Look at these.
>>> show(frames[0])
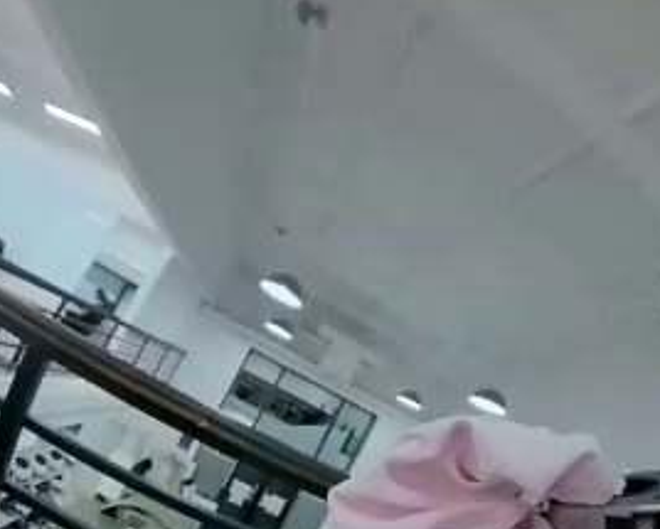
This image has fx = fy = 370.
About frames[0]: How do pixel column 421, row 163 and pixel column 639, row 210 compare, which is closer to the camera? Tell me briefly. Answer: Closer: pixel column 639, row 210
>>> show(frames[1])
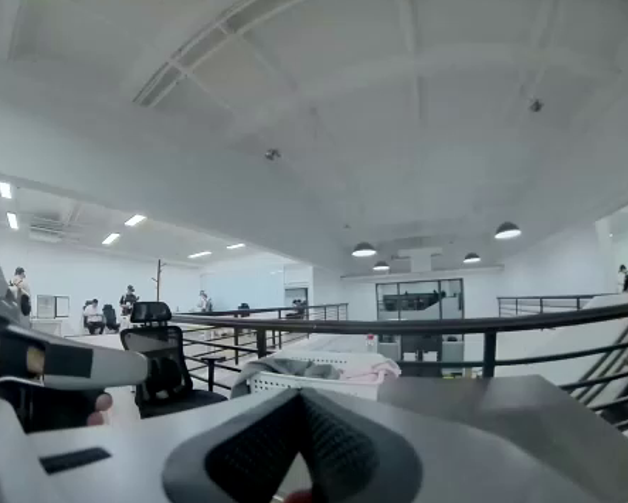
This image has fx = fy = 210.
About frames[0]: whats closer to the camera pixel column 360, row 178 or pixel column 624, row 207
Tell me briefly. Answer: Pixel column 624, row 207 is closer.
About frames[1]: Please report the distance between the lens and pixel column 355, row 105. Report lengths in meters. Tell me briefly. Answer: Pixel column 355, row 105 sits about 2.72 m away.
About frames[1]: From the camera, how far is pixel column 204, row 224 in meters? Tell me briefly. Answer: Around 2.79 m.
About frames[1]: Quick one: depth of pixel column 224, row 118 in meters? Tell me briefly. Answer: Pixel column 224, row 118 sits about 2.62 m away.
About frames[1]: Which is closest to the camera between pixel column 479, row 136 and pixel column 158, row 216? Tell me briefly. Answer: That would be pixel column 158, row 216.
